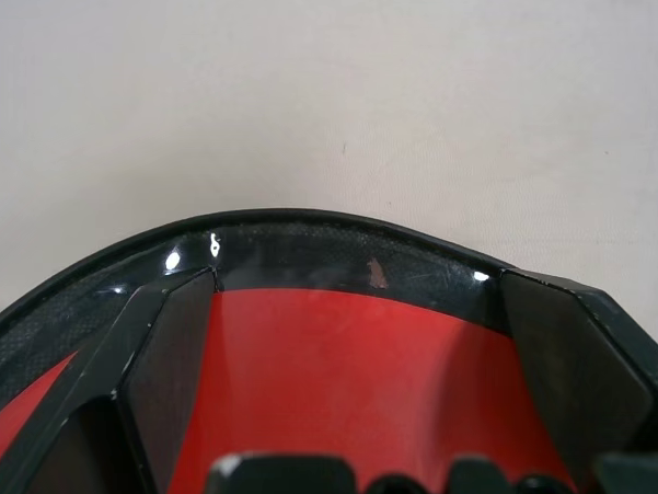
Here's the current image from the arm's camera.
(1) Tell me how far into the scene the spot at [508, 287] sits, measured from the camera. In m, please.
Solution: approx. 0.098 m
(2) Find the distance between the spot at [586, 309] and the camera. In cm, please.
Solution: approx. 7.0 cm
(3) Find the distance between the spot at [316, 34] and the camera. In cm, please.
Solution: approx. 16.5 cm
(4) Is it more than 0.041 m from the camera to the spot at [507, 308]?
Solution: yes
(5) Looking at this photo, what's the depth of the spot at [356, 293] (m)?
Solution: approx. 0.105 m
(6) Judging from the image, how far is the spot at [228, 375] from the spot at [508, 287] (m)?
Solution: approx. 0.066 m
